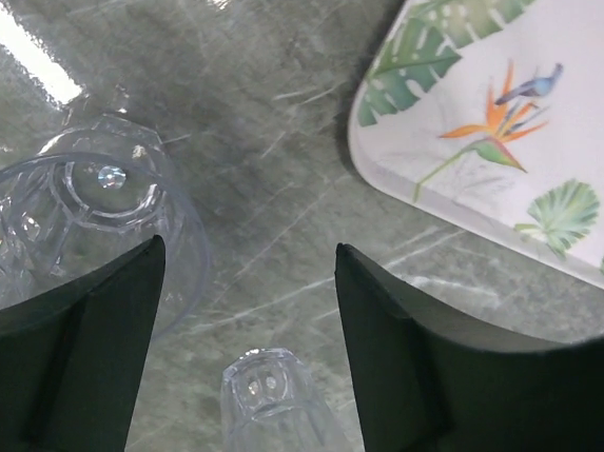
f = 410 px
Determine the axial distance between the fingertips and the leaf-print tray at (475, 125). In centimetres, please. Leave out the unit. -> 11.7
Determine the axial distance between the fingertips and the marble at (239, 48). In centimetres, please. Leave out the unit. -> 11.0
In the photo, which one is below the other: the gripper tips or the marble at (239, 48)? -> the gripper tips
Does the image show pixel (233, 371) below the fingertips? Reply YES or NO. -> YES
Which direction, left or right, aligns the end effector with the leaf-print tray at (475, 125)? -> right
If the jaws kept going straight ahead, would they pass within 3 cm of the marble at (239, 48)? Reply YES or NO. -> YES
